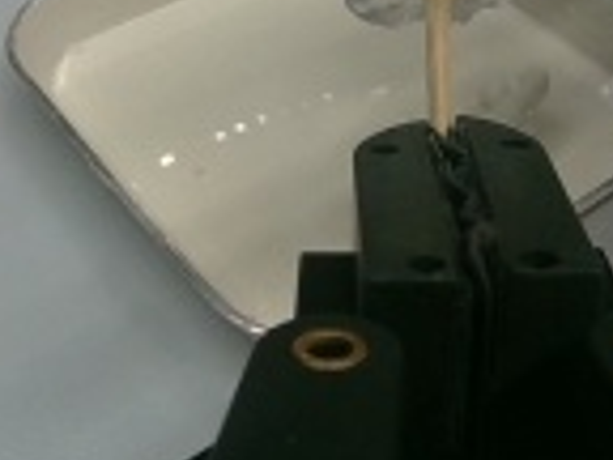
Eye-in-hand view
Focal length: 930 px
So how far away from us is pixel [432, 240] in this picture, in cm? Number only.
8
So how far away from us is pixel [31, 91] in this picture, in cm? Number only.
24
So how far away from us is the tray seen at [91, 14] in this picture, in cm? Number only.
27
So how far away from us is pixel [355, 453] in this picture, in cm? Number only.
6
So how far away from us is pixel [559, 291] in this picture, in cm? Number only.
8
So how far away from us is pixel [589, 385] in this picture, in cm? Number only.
7
